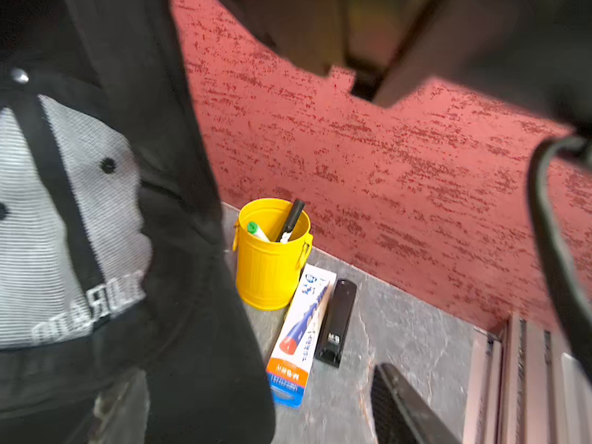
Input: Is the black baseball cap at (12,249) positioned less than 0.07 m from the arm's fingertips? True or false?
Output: false
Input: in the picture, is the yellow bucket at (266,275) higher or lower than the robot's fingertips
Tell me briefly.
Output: The yellow bucket at (266,275) is higher in the picture.
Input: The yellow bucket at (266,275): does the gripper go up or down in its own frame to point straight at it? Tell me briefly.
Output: Move the gripper down.
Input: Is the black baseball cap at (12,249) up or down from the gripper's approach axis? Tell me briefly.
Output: You'd move down.
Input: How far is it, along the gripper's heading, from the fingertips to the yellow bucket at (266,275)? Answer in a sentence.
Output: For the fingertips to be even with the yellow bucket at (266,275), the arm must advance 310 mm.
